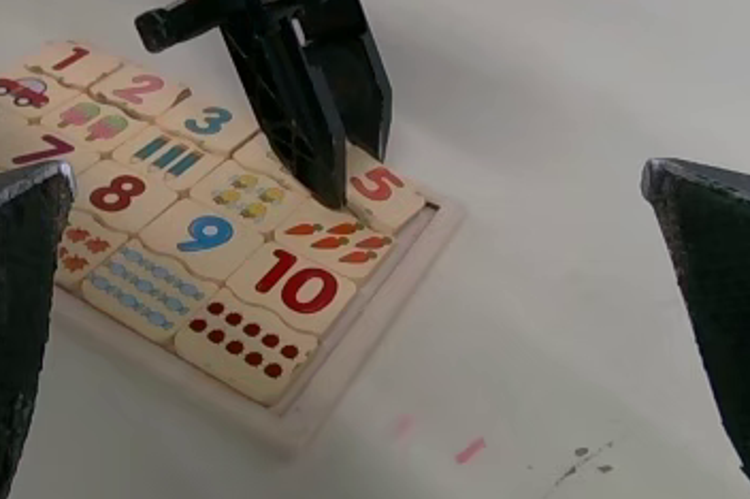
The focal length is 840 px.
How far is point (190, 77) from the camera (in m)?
0.363
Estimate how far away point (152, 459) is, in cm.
21.6
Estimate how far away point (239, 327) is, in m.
0.250
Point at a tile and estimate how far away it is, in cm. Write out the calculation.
Location: (243, 344)
Edges: (193, 316), (294, 375)
Apparent span = √((294 - 193)² + (375 - 316)²) = 117 px
True span ≈ 3.6 cm
Depth = focal length · true span / apparent span = 840 · 3.6 / 117 = 25.8 cm
